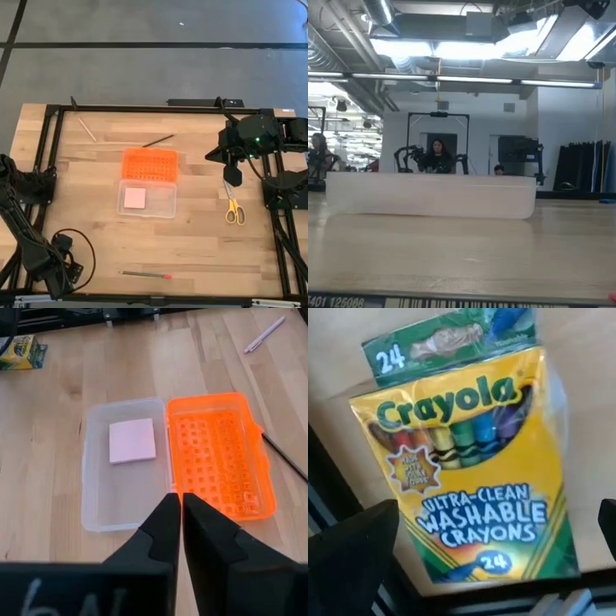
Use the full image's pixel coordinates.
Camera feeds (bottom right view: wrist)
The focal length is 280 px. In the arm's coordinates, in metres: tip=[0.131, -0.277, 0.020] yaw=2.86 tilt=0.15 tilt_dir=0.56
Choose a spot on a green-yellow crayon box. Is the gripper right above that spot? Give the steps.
Green-yellow crayon box: pixel (475, 470)
Going straight down, the gripper lands at: (494, 504)
Gap right in the picture ≈ -0.008 m
Gap up in the picture ≈ 0.014 m
Picture right, in the arm's axes = (cos(yaw), sin(yaw)) = (cos(2.86), sin(2.86)) = (-0.961, 0.278)
Picture up, in the arm's axes = (-sin(yaw), cos(yaw)) = (-0.278, -0.961)
Move = gap right × picture right + gap up × picture up = -0.008 × (-0.961, 0.278) + 0.014 × (-0.278, -0.961) = (0.004, -0.016) m
Target = tip + move = (0.131, -0.277) + (0.004, -0.016) = (0.135, -0.293) m
Distance to move = √(0.004² + (-0.016)²) = 0.016 m
Lined up (within 0.02 m)? 0.016 < 0.02, so yes
